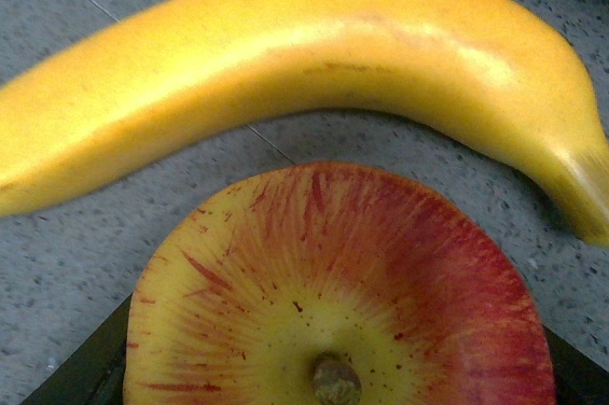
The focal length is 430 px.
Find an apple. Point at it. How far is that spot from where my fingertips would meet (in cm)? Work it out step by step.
Where the fingertips would meet: at (301, 281), depth ≈ 10.2 cm
Apple: at (324, 303), depth ≈ 6.1 cm
Forward = object depth - fingertip depth = 6.1 - 10.2 = -4.1 cm
Right of the fingertips ≈ 0.0 cm
Down from the fingertips ≈ -0.5 cm
Total distance = sqrt(forward^2 + right^2 + down^2) = sqrt((-4.1)^2 + 0.0^2 + (-0.5)^2) = 4.1 cm
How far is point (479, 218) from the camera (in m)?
0.126
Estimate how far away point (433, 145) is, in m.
0.135
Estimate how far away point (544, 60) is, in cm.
10.4
